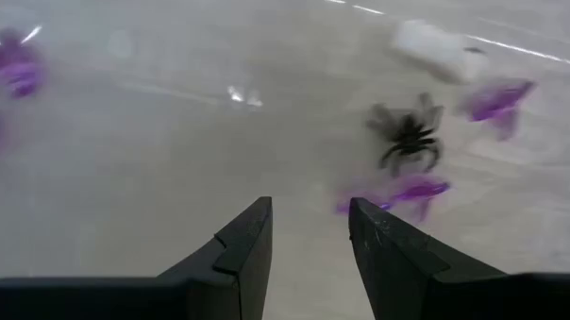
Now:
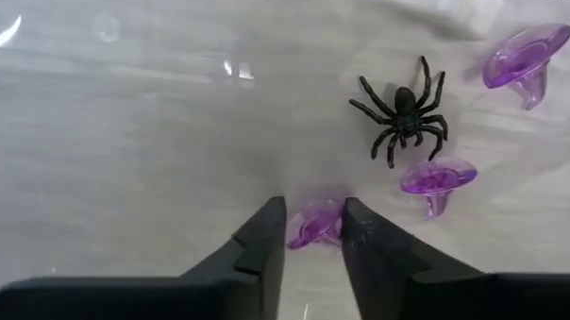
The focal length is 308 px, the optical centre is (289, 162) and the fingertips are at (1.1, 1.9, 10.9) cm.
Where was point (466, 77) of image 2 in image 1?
[456, 112]
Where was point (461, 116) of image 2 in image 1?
[449, 142]
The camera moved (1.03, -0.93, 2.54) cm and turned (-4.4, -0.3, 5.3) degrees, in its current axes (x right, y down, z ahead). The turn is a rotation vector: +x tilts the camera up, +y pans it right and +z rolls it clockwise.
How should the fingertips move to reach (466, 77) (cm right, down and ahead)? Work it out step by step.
In image 1: (456, 112)
Lens distortion: small
Without the rotation = (456, 112) rotated by (4.4, 0.3, -5.3) degrees = (455, 71)
Parallax in x = 455 - 466 = -11 px
Pixels from centre = 455 - 289 = 166 px
Depth = (focal length × move right - pixels from centre × move ahead) / parallax = (308 × 1.03 - 166 × 2.54) / (-11) = (317.24 - 421.64) / (-11) = -104.4 / (-11) = 9.5 cm
Right of the camera = (x - centre x) × depth / focal length = (466 - 289) × 9.5 / 308 = 5.5 cm
Down from the camera = (y - centre y) × depth / focal length = (77 - 162) × 9.5 / 308 = -2.6 cm
From the fingertips = (right, down, depth) - fingertips = (5.5, -2.6, 9.5) - (1.1, 1.9, 10.9) = (4.4, -4.5, -1.4) cm
Between the fingers? no
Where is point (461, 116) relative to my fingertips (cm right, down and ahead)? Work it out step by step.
In image 1: (449, 142)
Lens distortion: small
Without the rotation = (449, 142) rotated by (4.4, 0.3, -5.3) degrees = (449, 103)
Parallax in y = 103 - 116 = -13 px
Pixels from centre = 103 - 162 = -59 px
Depth = (focal length × move down - pixels from centre × move ahead) / parallax = (308 × (-0.93) - (-59) × 2.54) / (-13) = (-286.44 - (-149.86)) / (-13) = -136.58 / (-13) = 10.5 cm
Right of the camera = (x - centre x) × depth / focal length = (461 - 289) × 10.5 / 308 = 5.9 cm
Down from the camera = (y - centre y) × depth / focal length = (116 - 162) × 10.5 / 308 = -1.6 cm
From the fingertips = (right, down, depth) - fingertips = (5.9, -1.6, 10.5) - (1.1, 1.9, 10.9) = (4.8, -3.5, -0.4) cm
Between the fingers? no
